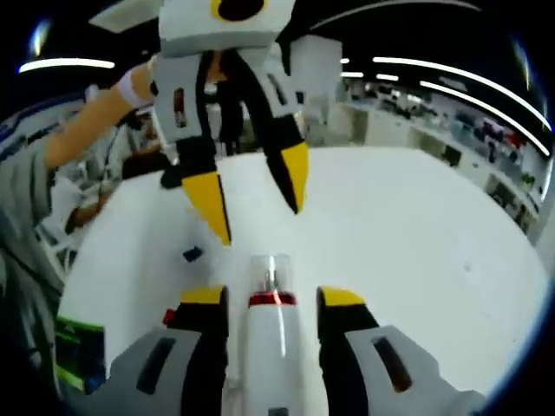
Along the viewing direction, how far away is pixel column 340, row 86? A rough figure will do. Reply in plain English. Along the camera's viewing axis, pixel column 340, row 86 is 334 centimetres out.
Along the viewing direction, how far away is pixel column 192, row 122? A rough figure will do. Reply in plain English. Along the camera's viewing axis, pixel column 192, row 122 is 9 centimetres out.
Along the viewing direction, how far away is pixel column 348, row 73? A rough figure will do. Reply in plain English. Along the camera's viewing axis, pixel column 348, row 73 is 355 centimetres out.
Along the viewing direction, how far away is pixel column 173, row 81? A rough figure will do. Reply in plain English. Along the camera's viewing axis, pixel column 173, row 81 is 8 centimetres out.
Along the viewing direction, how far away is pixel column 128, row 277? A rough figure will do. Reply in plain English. Along the camera's viewing axis, pixel column 128, row 277 is 16 centimetres out.
